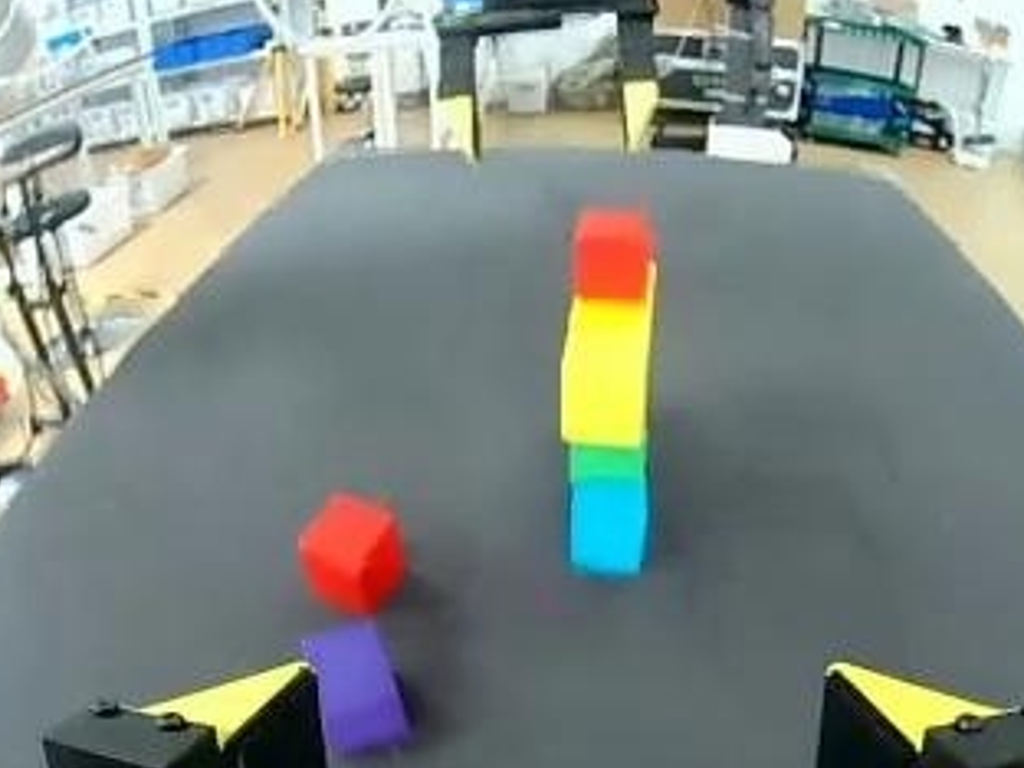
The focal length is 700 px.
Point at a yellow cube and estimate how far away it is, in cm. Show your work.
Position in the image: (608, 356)
Edges: (566, 352), (648, 358)
Size in the image = sqrt((648 - 566)^2 + (358 - 352)^2) = 82 px
Real size: about 3.0 cm
Depth = focal length * real size / size in the image = 700 * 3.0 / 82 = 25.6 cm
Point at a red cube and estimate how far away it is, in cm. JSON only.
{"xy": [352, 553], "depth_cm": 25.2}
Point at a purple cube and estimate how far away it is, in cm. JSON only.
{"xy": [359, 687], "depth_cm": 20.8}
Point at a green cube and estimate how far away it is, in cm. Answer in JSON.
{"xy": [585, 457], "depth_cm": 27.4}
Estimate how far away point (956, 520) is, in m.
0.31
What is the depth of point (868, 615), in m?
0.27
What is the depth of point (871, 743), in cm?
8.3
